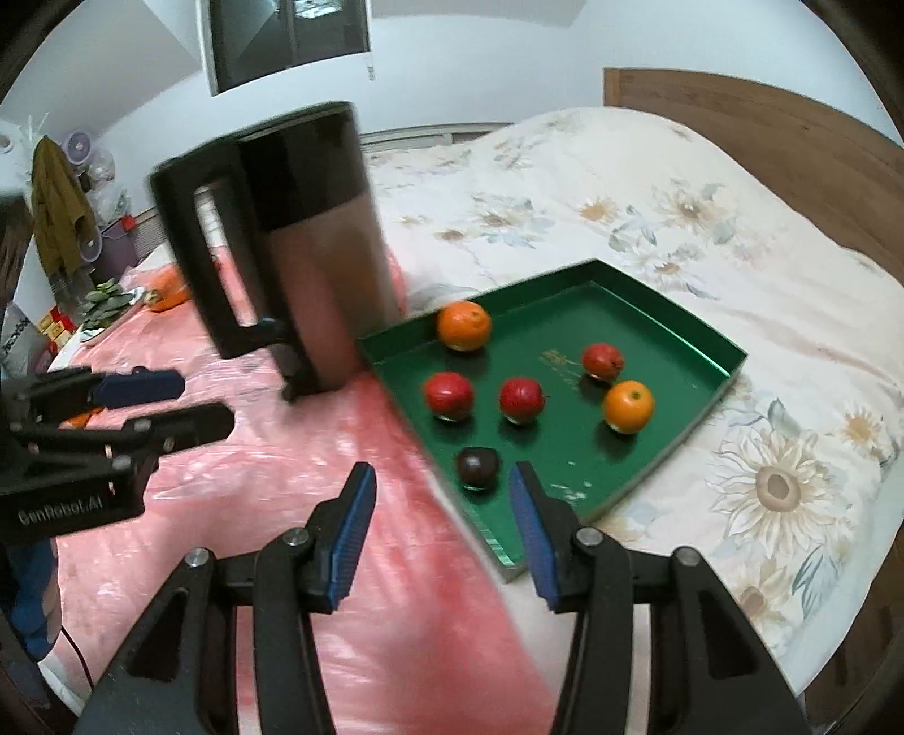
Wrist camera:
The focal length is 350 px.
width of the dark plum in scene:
1 inch
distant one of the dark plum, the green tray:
the green tray
